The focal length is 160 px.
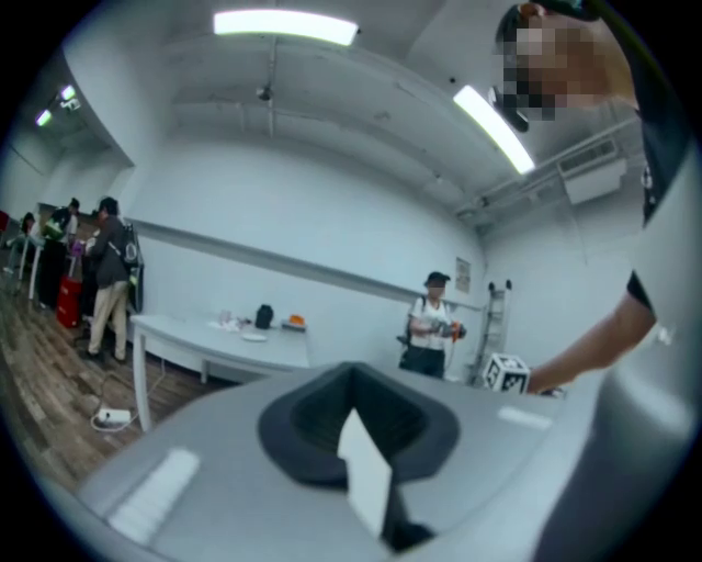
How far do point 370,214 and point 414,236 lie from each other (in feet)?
2.348

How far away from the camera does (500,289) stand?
7.846 feet

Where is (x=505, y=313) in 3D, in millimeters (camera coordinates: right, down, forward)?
(2507, 541, 2138)

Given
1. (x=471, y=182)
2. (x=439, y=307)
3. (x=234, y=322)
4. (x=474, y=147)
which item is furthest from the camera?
(x=471, y=182)

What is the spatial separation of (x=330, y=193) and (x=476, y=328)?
3315 mm

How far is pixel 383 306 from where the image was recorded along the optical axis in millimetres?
2012

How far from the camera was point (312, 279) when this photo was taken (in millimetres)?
1764

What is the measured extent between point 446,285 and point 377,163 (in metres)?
2.112

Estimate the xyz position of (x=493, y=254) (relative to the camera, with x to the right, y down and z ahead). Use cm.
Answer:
(272.8, -52.0, 264.6)

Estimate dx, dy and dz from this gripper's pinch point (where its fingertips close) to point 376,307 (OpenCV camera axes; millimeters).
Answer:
(280, 278, 1872)

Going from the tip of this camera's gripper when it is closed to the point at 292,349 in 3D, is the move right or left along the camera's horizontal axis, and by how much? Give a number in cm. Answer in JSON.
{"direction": "left", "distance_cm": 38.8}

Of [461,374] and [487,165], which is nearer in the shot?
[487,165]

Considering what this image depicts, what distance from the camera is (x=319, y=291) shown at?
1.777 metres

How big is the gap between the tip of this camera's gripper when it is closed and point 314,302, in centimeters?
169.9

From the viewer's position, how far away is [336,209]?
6.190 ft

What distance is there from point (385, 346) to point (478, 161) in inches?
115.88

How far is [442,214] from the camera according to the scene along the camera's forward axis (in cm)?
252.9

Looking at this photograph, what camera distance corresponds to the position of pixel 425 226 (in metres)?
2.336

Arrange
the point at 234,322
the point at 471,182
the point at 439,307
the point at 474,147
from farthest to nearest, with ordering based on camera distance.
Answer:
the point at 471,182
the point at 474,147
the point at 439,307
the point at 234,322

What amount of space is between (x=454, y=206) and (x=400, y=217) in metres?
1.275

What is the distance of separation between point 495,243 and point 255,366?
156.01 inches

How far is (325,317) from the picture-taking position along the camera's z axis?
176.6 cm

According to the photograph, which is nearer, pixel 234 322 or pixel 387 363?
pixel 234 322

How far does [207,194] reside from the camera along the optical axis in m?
1.397

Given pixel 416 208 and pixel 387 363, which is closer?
pixel 387 363

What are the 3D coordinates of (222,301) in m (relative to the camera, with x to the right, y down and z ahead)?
(-1.339, 0.211, 1.429)

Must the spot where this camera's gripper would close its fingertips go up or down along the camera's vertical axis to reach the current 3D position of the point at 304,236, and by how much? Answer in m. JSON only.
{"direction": "up", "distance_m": 0.535}
